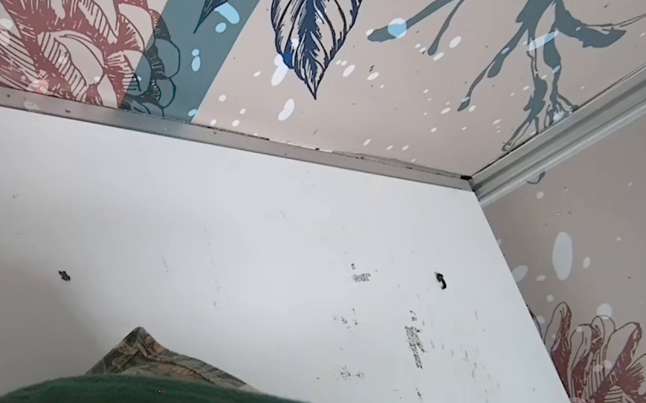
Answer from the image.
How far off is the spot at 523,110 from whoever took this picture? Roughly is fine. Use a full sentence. The distance between the lens and the spot at 523,110 is 84 cm.
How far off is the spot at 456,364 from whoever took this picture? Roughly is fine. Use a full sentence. The distance between the lens and the spot at 456,364 is 64 cm.
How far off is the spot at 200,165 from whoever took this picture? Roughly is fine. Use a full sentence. The distance between the lens and the spot at 200,165 is 51 cm.
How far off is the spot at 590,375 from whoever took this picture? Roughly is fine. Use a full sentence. The distance between the lens and the spot at 590,375 is 85 cm.
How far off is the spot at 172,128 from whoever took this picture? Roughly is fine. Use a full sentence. The distance between the lens and the spot at 172,128 is 52 cm.
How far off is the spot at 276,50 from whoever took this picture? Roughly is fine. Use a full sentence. The distance between the lens and the spot at 276,50 is 54 cm.
